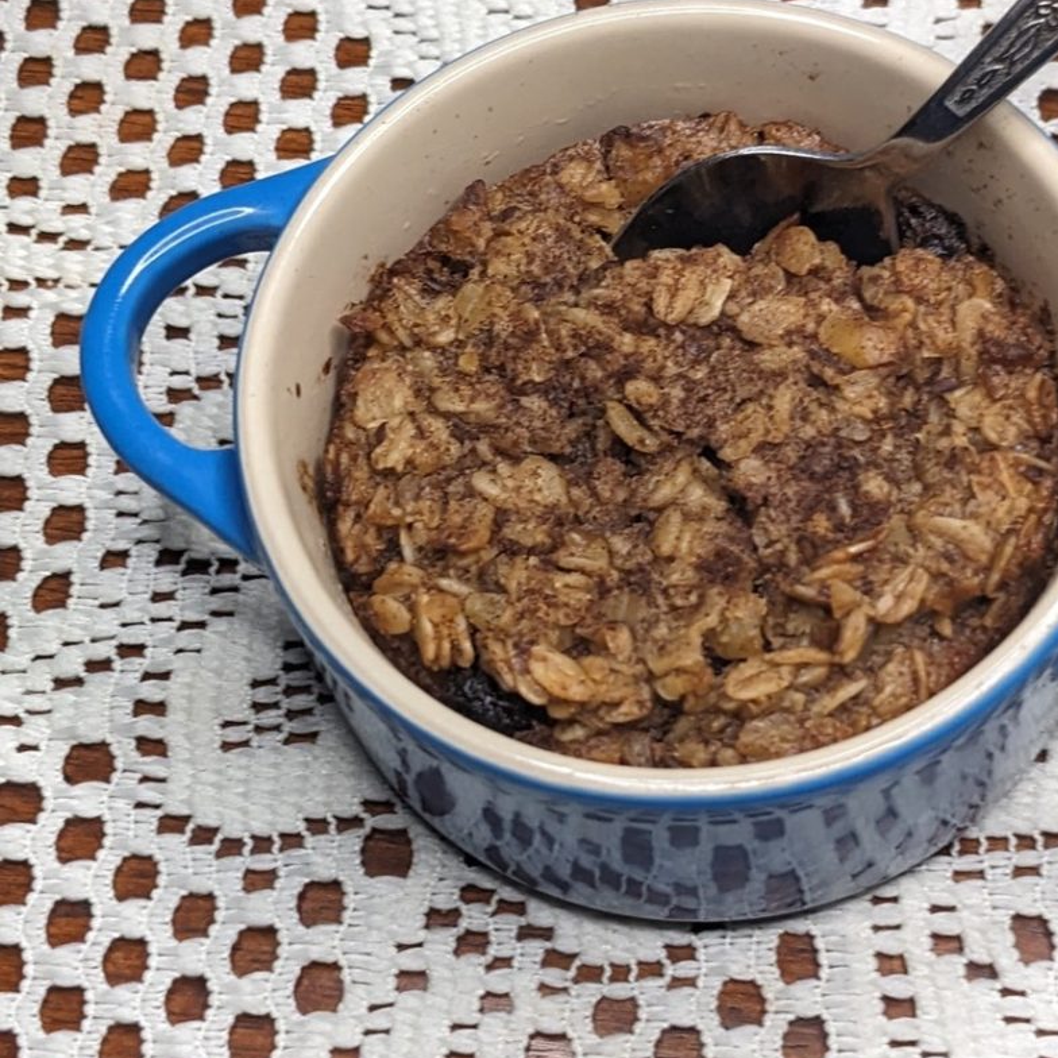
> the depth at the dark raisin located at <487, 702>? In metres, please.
0.317
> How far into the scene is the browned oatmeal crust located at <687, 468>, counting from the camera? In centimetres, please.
32.5
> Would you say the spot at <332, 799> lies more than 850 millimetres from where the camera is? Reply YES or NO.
NO
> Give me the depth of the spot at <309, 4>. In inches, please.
15.6
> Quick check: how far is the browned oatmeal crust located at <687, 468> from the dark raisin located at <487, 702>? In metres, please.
0.036
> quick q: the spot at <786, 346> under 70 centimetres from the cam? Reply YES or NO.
YES
